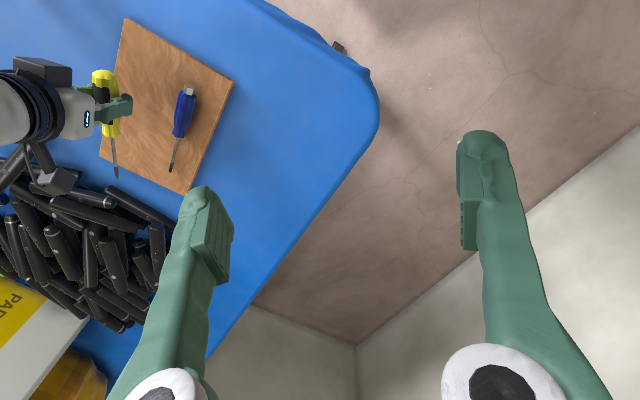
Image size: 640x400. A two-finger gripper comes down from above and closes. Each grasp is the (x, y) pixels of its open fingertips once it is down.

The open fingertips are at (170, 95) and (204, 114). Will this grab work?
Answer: Yes

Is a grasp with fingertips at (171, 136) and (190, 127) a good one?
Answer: No

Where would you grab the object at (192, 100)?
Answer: [[168, 126], [192, 137]]

